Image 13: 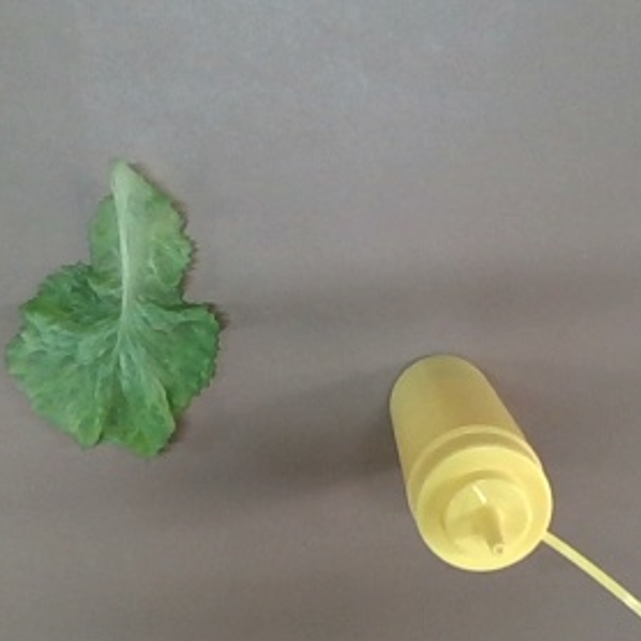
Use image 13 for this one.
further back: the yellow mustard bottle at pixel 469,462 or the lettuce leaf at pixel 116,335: the lettuce leaf
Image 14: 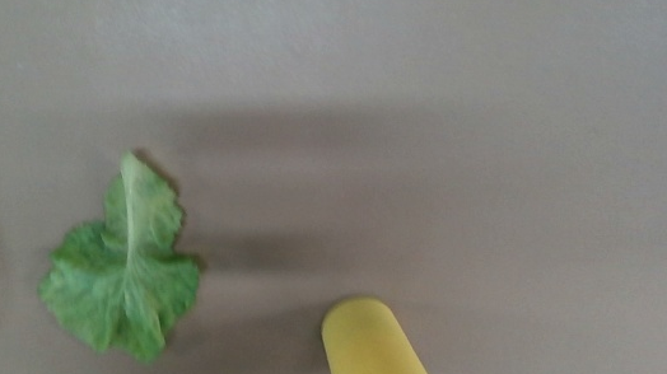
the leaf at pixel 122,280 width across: 4.4 in
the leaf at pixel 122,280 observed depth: 15.2 in
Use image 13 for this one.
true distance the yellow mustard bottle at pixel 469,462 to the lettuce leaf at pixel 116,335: 9.4 in
